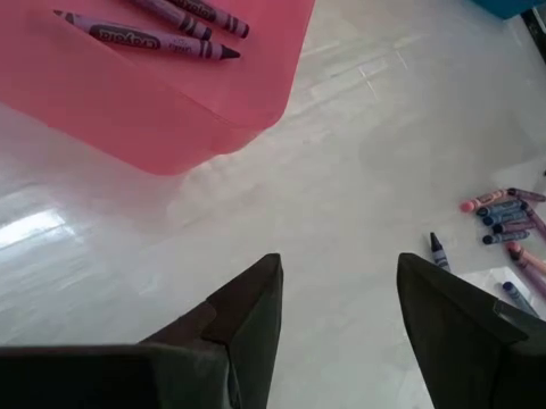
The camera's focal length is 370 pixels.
1. If you scanned the image starting at its left edge, which would you reach last, the pink crayon at (114, 33) or the red crayon at (238, 26)?
the red crayon
2. If the robot kept only the left half of the image, would the blue crayon at (513, 293) still be visible?
no
3. Should a hand pushing the pink crayon at (114, 33) toward the gripper rest on its right side, camera's view?
no
4. With equal real widths, which would appear wider in the image: the pink crayon at (114, 33) or the blue crayon at (513, 293)?
the pink crayon
5. A gripper starting at the camera moves straight at a fixed speed. Which of the blue crayon at (513, 293) or the pink crayon at (114, 33) takes less time to reach?
the pink crayon
